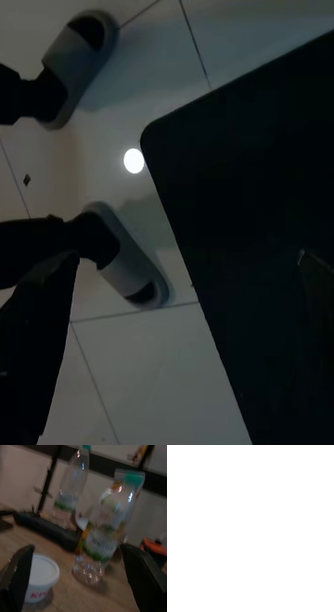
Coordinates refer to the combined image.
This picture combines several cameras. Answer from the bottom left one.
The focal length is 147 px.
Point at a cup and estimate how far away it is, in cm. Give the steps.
Pixel: (40, 577)
Edge pixels: (39, 601), (48, 557)
Size in pixels = sqrt((48 - 39)**2 + (601 - 557)**2) = 45 px
Physical size ~ 6.7 cm
Distance = focal length * physical size / size in pixels = 147 * 6.7 / 45 = 21.9 cm
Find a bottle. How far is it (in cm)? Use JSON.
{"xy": [107, 536], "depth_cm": 26.1}
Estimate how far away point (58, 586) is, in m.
0.260
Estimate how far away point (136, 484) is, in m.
0.243
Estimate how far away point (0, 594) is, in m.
0.061
